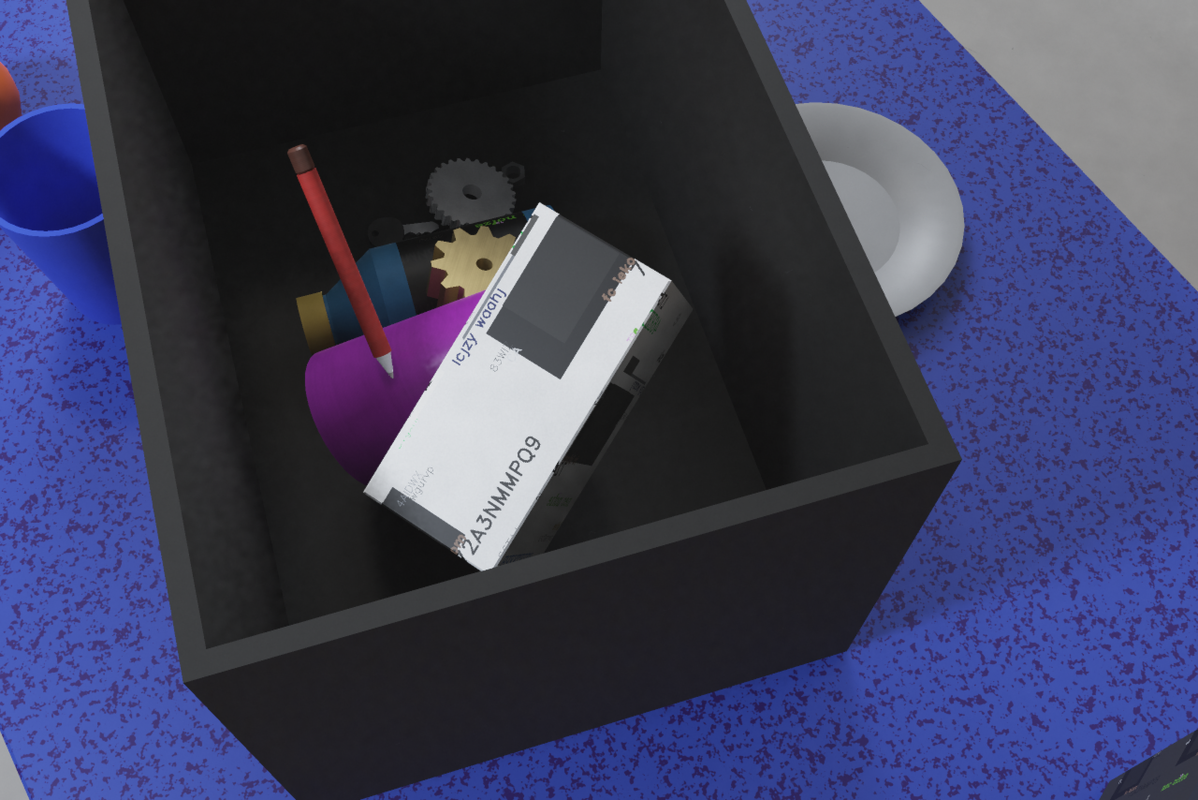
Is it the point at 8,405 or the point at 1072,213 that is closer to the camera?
the point at 8,405

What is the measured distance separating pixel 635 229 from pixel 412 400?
0.212 m

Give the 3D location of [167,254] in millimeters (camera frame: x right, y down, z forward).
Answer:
(-181, -61, 570)

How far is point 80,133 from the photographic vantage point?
67.8 cm

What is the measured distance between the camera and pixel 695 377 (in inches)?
28.02

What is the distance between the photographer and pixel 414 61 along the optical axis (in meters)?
0.752

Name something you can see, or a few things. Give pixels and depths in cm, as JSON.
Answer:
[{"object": "box", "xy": [530, 394], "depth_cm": 50.7}, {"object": "pen", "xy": [341, 255], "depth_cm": 57.0}]

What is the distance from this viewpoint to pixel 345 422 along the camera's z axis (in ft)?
1.966

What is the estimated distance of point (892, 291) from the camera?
28.62 inches

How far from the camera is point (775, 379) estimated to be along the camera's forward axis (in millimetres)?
615

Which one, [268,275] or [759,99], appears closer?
[759,99]

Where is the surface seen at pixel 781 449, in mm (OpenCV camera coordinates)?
(85, 23, 636)

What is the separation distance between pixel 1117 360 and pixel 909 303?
0.379 ft

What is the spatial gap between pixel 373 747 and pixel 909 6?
0.556m

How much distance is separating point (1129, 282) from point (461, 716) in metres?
0.444

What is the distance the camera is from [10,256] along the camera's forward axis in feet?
2.441

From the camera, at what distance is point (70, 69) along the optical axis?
0.804m

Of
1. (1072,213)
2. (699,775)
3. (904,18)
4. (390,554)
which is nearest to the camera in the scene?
(699,775)
